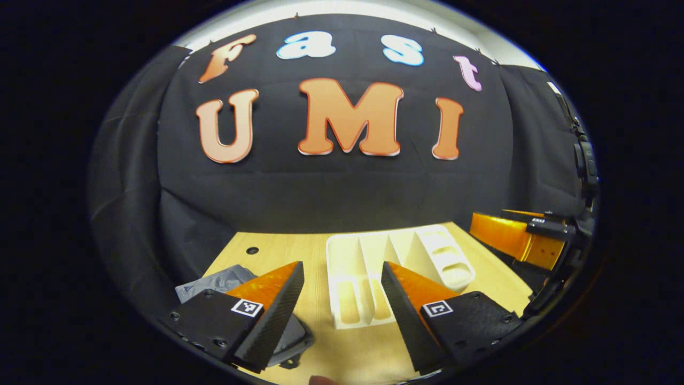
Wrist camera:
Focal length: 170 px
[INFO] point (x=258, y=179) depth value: 573 mm
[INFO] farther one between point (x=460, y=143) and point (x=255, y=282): point (x=460, y=143)
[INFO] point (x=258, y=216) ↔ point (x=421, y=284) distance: 688 mm
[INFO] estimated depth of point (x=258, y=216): 654 mm
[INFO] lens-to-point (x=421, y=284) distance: 95 mm
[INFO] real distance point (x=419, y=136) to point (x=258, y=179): 614 mm
